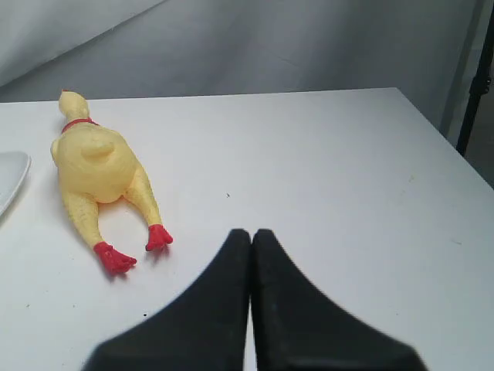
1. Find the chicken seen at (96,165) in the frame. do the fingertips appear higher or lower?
lower
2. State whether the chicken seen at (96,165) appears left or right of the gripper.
left
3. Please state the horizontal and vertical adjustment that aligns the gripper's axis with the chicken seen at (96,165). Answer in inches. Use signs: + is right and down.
-5.8, 2.2
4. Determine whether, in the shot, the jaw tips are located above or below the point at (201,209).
below
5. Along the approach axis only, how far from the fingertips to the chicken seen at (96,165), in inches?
10.3
